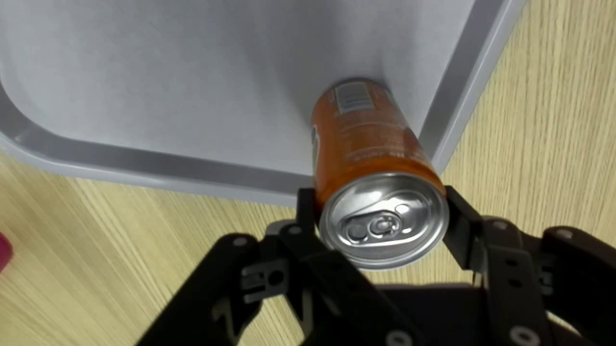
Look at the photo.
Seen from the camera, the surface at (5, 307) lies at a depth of 34 centimeters.
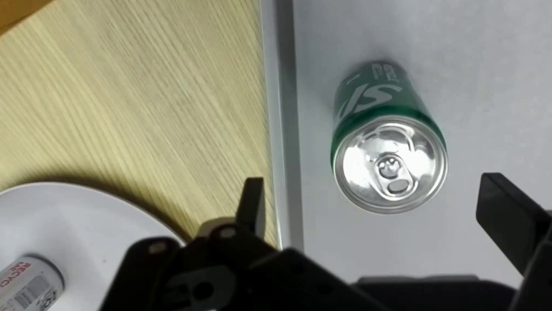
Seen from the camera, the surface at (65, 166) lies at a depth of 36 centimeters.
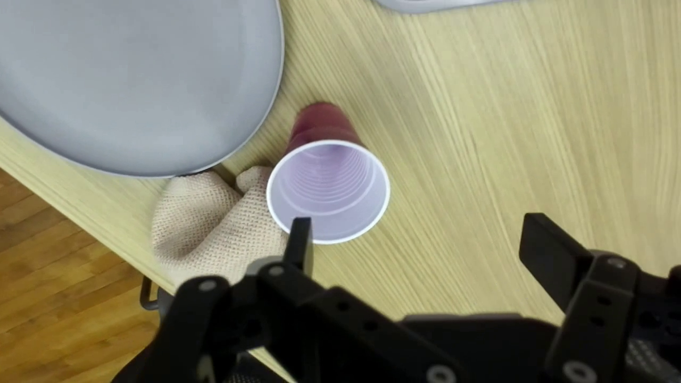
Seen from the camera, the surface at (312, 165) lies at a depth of 38 centimeters.
